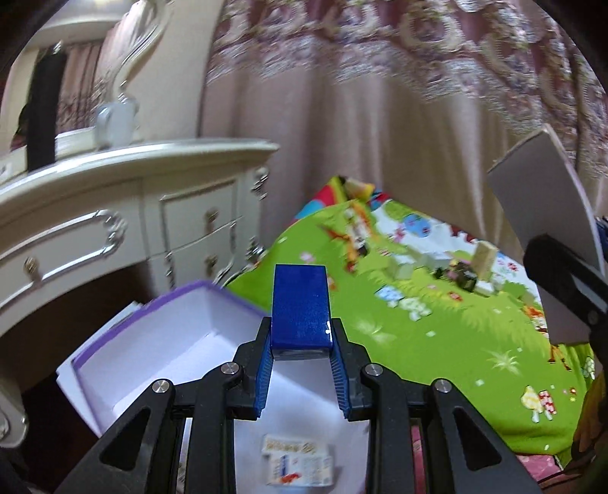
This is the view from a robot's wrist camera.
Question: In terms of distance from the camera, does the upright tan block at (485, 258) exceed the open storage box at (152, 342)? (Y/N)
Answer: Y

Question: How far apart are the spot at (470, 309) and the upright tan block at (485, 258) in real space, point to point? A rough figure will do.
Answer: 21 cm

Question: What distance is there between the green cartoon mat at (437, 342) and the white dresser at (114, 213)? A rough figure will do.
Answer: 54 cm

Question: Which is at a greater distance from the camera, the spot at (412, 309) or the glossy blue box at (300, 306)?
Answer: the spot at (412, 309)

